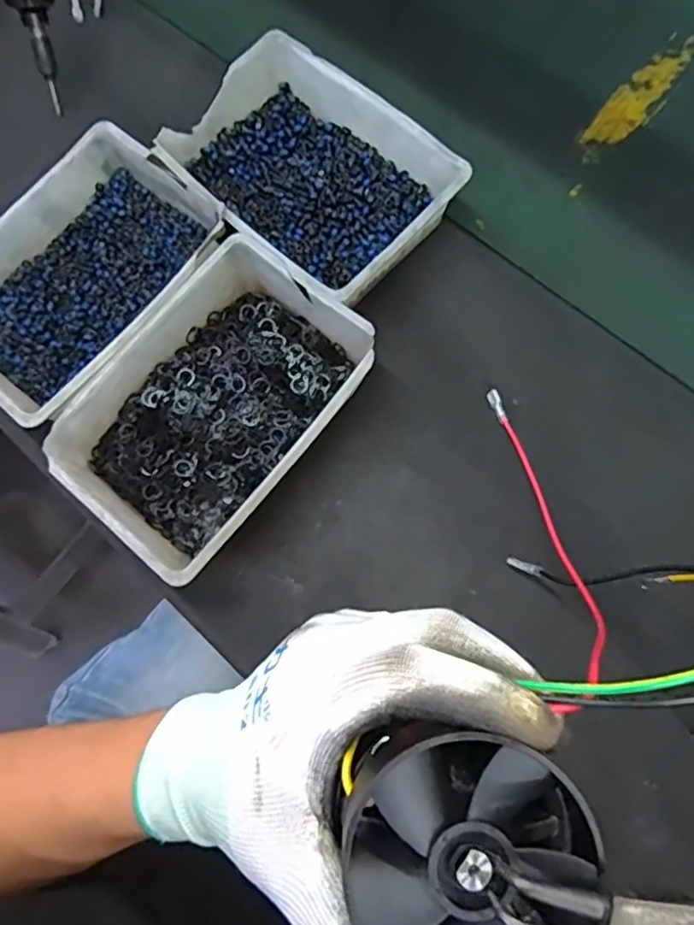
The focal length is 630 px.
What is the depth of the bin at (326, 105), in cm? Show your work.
Edge pixels: (227, 70), (427, 235)
Actual span ≈ 19.6 cm
Apparent span = √((427 − 227)² + (235 − 70)²) = 259 px
Distance = focal length × actual span / apparent span = 630 × 19.6 / 259 = 47.7 cm
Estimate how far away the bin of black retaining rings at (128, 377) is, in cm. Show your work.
Edge pixels: (314, 289), (105, 525)
Actual span ≈ 21.1 cm
Apparent span = √((314 − 105)² + (525 − 289)²) = 315 px
Distance = focal length × actual span / apparent span = 630 × 21.1 / 315 = 42.2 cm
